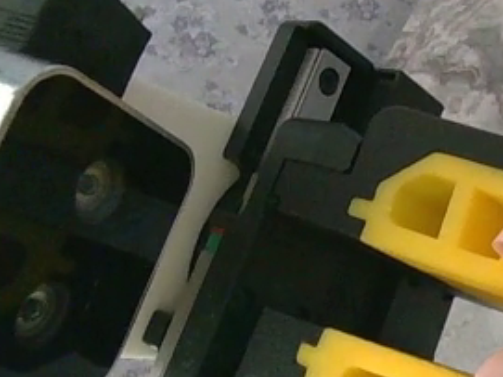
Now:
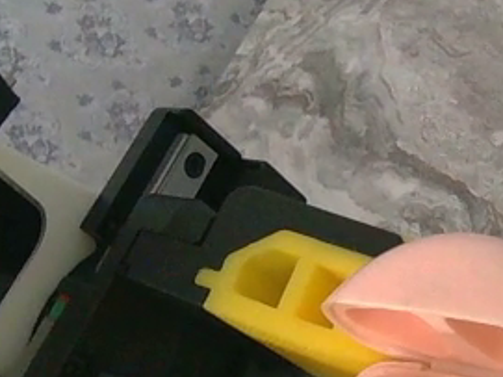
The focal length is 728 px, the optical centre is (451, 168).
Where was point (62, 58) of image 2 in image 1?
[247, 41]
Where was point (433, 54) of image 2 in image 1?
out of view
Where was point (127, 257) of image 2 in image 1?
moved
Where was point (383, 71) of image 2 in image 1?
out of view
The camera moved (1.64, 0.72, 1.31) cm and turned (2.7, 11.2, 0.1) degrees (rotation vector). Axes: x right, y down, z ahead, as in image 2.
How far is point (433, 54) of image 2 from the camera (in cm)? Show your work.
Same point in image 1: out of view, so can't triangulate
Estimated depth: about 51.7 cm
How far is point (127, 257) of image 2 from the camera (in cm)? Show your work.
Same point in image 1: it moved, so can't triangulate
Estimated depth: about 14.5 cm
